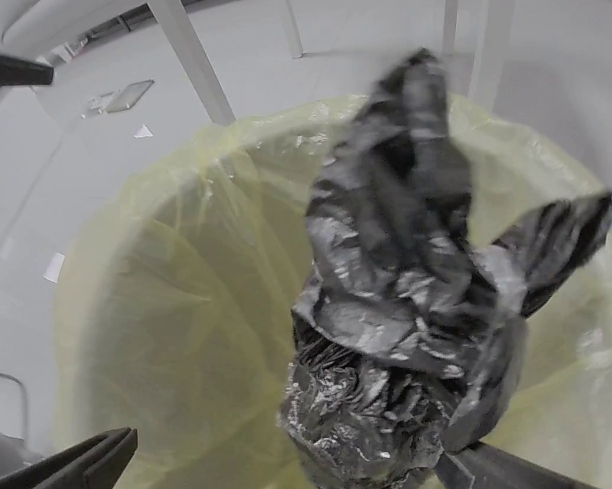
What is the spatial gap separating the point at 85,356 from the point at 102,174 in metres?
0.658

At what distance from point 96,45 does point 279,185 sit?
2056mm

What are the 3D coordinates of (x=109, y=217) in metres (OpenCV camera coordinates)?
(-0.106, -0.017, 0.147)

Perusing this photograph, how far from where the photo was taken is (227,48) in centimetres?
80.0

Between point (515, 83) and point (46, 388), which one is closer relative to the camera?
point (46, 388)

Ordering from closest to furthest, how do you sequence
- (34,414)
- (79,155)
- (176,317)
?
(176,317)
(34,414)
(79,155)

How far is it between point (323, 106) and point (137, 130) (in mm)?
692

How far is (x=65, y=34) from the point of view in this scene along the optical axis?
47.31 inches

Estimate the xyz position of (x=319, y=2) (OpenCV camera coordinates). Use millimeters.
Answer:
(59, -788, 865)

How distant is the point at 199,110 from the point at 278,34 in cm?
35.6

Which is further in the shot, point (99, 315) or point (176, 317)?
point (176, 317)

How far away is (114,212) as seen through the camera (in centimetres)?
14.8

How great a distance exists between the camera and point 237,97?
0.629 m

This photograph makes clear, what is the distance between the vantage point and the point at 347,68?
603mm

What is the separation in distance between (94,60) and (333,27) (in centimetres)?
124.3

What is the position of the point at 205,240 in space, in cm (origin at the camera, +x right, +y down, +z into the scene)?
(-5.4, -0.3, 15.9)

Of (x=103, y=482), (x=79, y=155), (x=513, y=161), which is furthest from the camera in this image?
(x=79, y=155)

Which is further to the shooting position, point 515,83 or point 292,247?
point 515,83

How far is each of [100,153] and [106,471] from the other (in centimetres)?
81.3

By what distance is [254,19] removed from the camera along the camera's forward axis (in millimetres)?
890

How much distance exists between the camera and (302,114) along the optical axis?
0.156m

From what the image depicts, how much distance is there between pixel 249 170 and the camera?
16.1 centimetres

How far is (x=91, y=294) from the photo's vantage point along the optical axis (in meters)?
0.121
